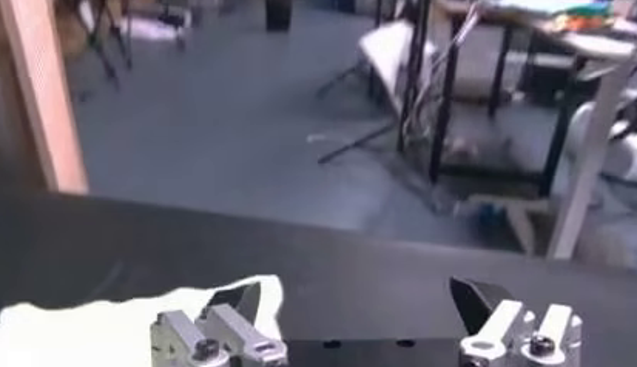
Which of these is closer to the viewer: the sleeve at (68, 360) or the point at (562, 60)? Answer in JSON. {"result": "sleeve at (68, 360)"}
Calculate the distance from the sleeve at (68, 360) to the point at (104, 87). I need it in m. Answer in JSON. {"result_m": 3.16}
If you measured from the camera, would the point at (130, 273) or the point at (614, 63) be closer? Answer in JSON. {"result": "point at (130, 273)"}
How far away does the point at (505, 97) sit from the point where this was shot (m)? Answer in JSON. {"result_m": 3.36}
